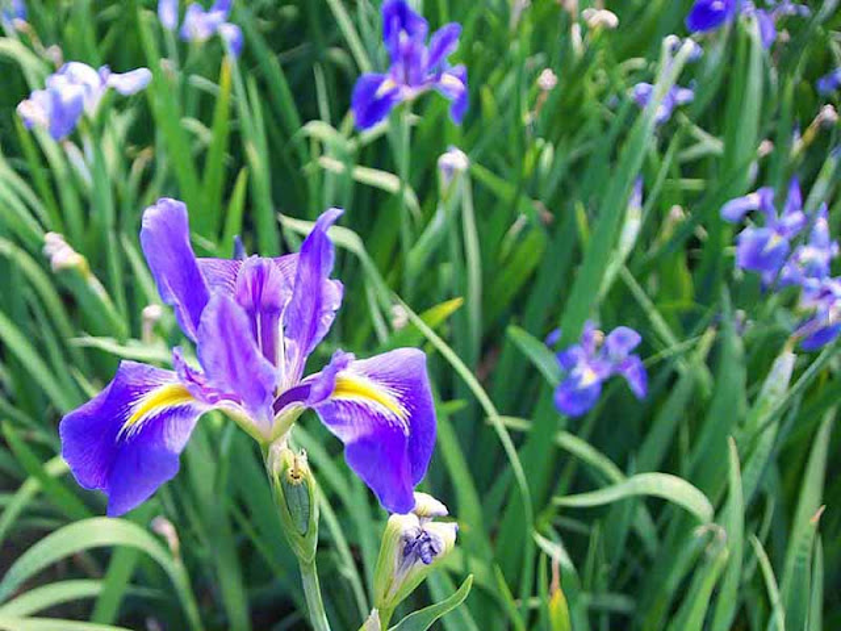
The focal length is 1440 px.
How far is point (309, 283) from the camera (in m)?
0.405
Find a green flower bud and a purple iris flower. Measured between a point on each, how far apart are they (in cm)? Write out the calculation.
Green flower bud: at (411, 551), depth ≈ 41.9 cm
Purple iris flower: at (251, 372), depth ≈ 37.5 cm
Offset in the image plane ≈ 6.8 cm
Depth offset = 41.9 − 37.5 = 4.4 cm
Distance = √(offset in the image plane² + depth offset²) = √(6.8² + 4.4²) = 8.1 cm
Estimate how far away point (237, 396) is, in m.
0.386
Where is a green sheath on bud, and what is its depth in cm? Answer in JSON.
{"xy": [295, 500], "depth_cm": 38.1}
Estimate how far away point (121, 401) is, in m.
0.388
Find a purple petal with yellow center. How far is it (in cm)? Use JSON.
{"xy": [384, 422], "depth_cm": 38.4}
